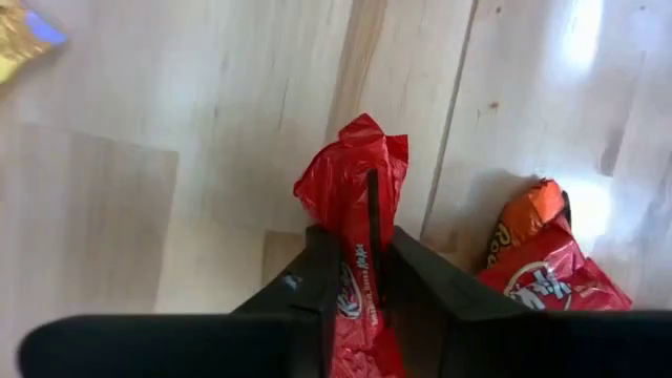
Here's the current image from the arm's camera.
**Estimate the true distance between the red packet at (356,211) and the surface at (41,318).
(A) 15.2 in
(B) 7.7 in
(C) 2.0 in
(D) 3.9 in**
(D) 3.9 in

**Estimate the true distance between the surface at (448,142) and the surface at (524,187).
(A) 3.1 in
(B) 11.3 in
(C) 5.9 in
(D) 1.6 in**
(D) 1.6 in

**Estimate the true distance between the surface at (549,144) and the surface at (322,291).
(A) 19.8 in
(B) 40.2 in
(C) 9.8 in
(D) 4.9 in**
(D) 4.9 in

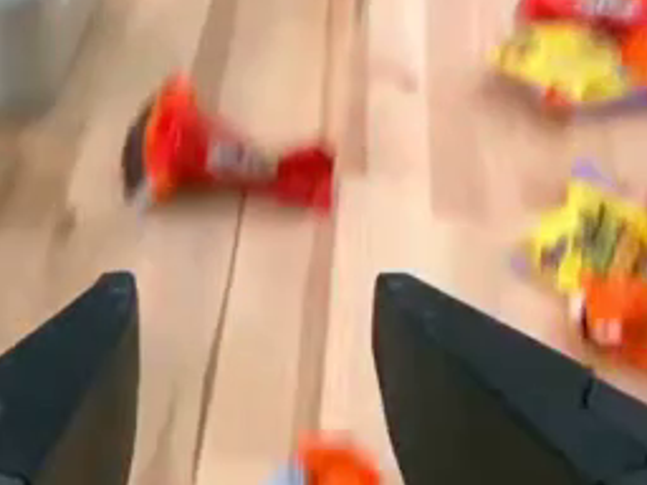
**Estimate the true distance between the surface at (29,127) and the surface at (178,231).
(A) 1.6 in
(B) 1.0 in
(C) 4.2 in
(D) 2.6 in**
(C) 4.2 in

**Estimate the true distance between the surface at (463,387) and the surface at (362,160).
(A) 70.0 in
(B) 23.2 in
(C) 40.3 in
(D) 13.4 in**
(D) 13.4 in

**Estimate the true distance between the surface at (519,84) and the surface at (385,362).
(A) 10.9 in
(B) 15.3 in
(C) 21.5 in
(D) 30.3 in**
(B) 15.3 in

